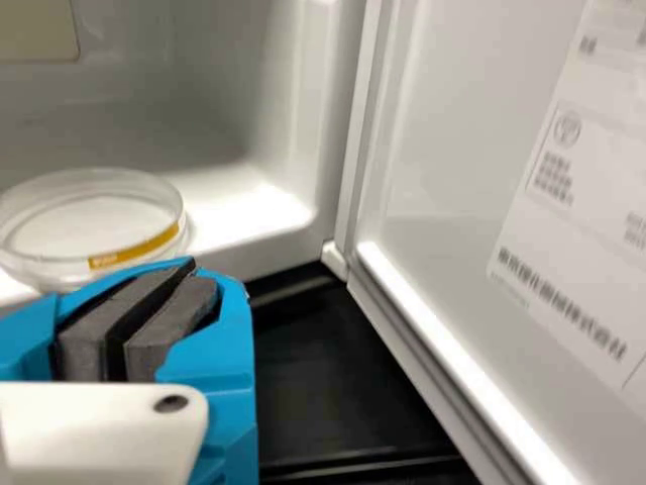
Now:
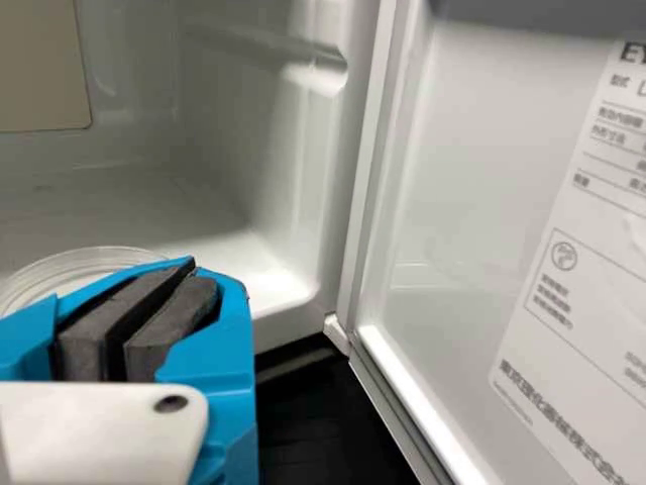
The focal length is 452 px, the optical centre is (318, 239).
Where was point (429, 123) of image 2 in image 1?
[432, 19]
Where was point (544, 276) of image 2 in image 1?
[546, 155]
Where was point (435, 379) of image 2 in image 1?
[433, 285]
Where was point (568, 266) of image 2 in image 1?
[571, 139]
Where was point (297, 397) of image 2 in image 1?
[296, 322]
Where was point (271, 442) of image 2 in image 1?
[271, 361]
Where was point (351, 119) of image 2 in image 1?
[350, 27]
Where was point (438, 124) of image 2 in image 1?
[441, 18]
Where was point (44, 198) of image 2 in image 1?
[34, 131]
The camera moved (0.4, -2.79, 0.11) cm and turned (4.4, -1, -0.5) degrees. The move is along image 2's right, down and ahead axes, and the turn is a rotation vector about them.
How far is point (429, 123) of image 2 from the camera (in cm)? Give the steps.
Match in image 1: (432, 19)
Lens distortion: small
Corrected for the turn = (432, 19) rotated by (-4.4, 1, 0.5) degrees = (438, 61)
Disparity in y = 61 - 123 = -62 px
Pixels from centre = 61 - 239 = -178 px
Depth = (focal length * move down - pixels from centre * move ahead) / disparity = (452 * (-2.79) - (-178) * 0.11) / (-62) = (-1261.08 - (-19.58)) / (-62) = -1241.5 / (-62) = 20.0 cm
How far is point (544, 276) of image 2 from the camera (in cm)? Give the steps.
Match in image 1: (546, 155)
Lens distortion: small
Corrected for the turn = (546, 155) rotated by (-4.4, 1, 0.5) degrees = (554, 192)
Disparity in y = 192 - 276 = -84 px
Pixels from centre = 192 - 239 = -47 px
Depth = (focal length * move down - pixels from centre * move ahead) / disparity = (452 * (-2.79) - (-47) * 0.11) / (-84) = (-1261.08 - (-5.17)) / (-84) = -1255.91 / (-84) = 15.0 cm
